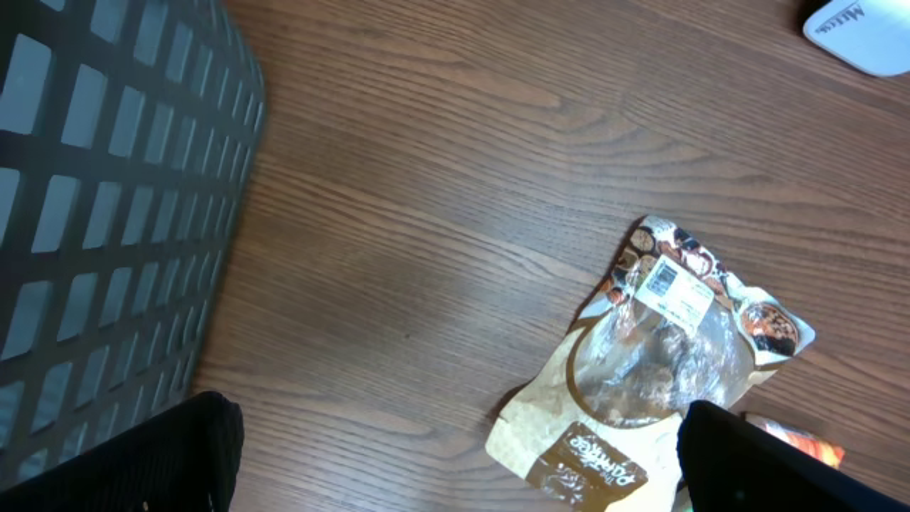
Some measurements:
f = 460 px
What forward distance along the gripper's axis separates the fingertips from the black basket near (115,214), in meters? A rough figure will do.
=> 0.11 meters
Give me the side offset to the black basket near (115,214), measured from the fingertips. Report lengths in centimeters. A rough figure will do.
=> left 14 centimeters
